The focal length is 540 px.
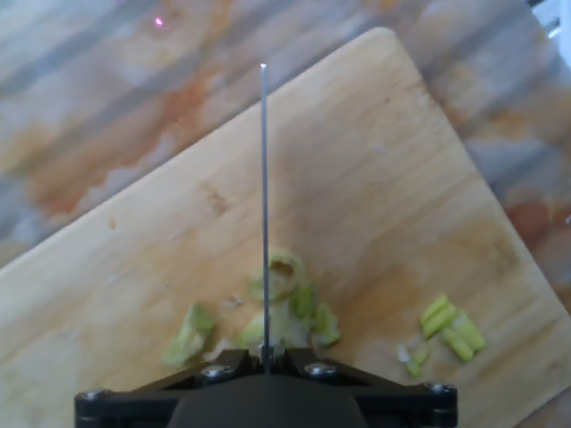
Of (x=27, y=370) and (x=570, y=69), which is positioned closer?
(x=27, y=370)

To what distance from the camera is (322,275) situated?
11.47 inches

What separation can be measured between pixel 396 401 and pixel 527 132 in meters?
0.252

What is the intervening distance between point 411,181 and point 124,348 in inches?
6.95

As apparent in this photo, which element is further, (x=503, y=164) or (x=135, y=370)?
(x=503, y=164)

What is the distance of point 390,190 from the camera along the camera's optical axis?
0.966ft

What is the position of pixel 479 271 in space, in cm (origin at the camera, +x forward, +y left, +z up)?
(30.4, -10.9, -3.2)

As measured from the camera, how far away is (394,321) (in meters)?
0.298

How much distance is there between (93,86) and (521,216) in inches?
10.09

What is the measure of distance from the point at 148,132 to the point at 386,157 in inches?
5.13

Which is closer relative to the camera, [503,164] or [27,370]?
[27,370]

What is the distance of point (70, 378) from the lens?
0.275 m

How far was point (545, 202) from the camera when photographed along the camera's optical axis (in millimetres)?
325

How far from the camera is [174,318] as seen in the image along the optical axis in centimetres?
28.1

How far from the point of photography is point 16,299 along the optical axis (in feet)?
0.884

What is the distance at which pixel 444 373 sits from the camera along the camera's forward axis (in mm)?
304

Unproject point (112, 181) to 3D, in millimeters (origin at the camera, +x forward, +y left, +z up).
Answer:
(290, 94, 18)

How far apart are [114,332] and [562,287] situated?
0.261 meters

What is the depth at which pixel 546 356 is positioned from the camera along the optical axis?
313mm

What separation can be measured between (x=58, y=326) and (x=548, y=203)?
11.22 inches

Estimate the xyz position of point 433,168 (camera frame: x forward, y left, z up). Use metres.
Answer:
(0.297, -0.082, 0.025)
